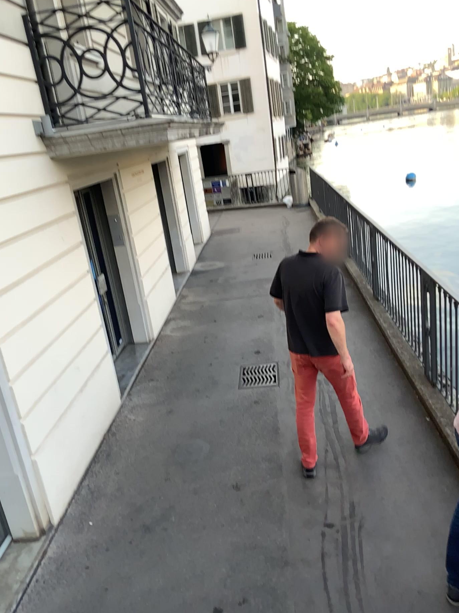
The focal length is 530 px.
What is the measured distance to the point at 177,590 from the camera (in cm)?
304

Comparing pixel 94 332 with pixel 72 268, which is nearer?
pixel 72 268

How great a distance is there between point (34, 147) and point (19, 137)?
26cm

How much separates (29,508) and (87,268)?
2205mm

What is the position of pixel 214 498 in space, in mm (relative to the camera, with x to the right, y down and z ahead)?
(-103, 1351, 3762)

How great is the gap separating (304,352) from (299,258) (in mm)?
634

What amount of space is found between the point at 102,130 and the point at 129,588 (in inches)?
131

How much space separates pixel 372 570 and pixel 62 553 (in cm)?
194

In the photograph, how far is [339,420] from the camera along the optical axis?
425cm

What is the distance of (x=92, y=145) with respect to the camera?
4.40 meters

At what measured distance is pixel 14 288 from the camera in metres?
3.52

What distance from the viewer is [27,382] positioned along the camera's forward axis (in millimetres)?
3545

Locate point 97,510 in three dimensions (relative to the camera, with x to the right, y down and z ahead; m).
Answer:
(-0.94, 1.45, 3.79)

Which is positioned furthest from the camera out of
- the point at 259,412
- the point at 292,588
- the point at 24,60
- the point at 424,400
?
the point at 259,412

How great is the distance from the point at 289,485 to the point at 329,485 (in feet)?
0.92

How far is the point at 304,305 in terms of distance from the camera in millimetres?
3407

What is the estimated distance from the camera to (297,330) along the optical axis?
353 centimetres

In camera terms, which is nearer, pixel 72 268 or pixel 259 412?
pixel 72 268

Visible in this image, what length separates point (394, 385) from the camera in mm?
4875

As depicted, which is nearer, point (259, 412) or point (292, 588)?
point (292, 588)

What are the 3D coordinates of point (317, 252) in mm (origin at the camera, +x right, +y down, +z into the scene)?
(564, -343, 3413)

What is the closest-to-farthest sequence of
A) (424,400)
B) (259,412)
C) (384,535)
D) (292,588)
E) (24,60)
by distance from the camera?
(292,588) → (384,535) → (24,60) → (424,400) → (259,412)

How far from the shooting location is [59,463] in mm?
3898
